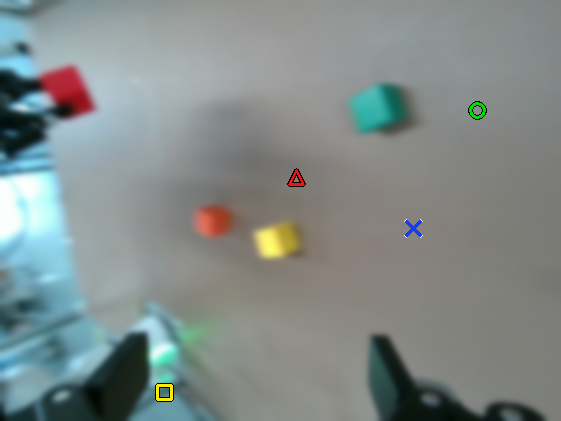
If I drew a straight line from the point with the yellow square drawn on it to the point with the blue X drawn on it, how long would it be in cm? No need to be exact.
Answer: 97
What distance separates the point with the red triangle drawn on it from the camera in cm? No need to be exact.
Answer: 65
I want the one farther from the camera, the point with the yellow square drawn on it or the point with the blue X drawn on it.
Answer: point with the yellow square drawn on it
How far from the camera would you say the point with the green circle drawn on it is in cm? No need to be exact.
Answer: 44
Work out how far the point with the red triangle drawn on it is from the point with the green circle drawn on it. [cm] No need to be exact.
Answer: 30
